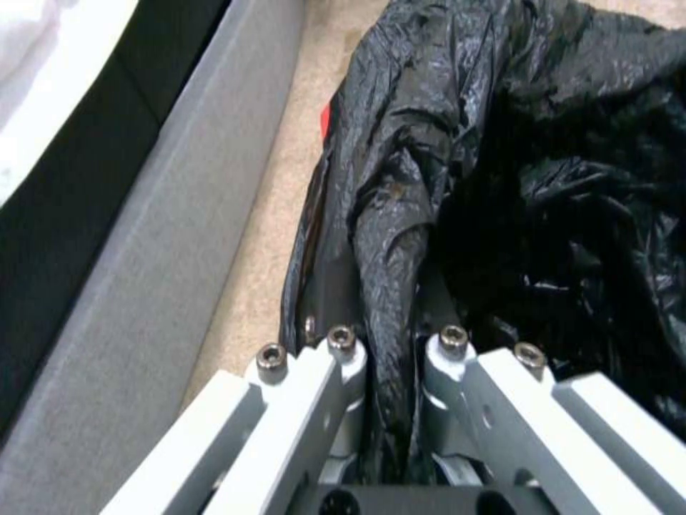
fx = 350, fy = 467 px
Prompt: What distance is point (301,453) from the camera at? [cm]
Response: 7 cm

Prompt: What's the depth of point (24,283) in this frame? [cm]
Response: 32 cm

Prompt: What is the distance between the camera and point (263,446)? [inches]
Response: 3 in

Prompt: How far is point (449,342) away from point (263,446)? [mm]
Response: 52 mm

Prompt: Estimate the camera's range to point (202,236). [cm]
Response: 52 cm

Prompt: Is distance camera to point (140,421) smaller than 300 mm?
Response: No

